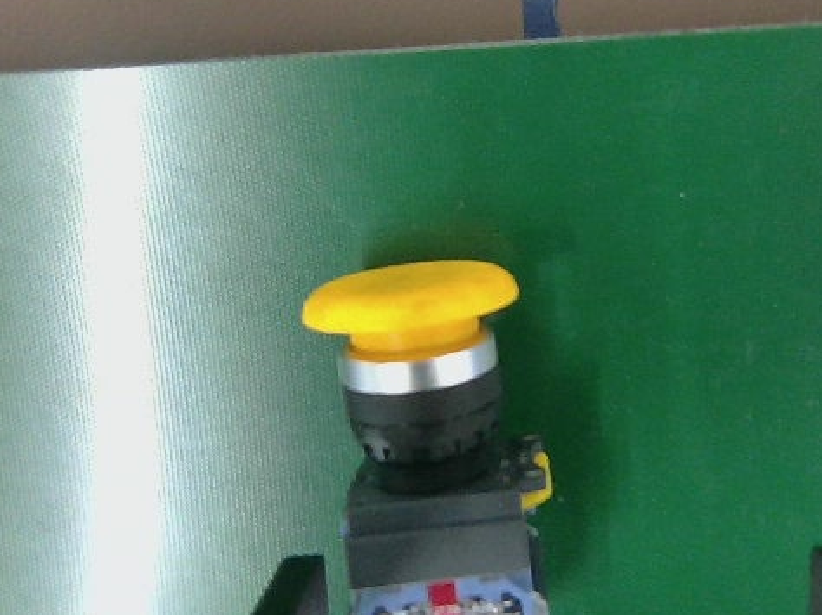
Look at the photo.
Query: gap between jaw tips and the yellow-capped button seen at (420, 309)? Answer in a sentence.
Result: The yellow-capped button seen at (420, 309) sits 6.1 cm from the gripper's fingertips.
